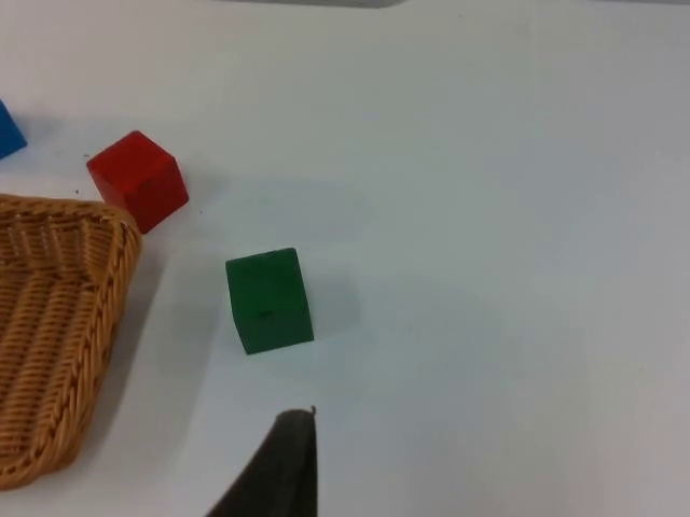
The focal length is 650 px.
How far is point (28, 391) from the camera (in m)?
0.435
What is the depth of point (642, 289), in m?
0.472
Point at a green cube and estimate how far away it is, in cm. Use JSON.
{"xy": [267, 301], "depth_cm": 42.2}
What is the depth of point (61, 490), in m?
0.406
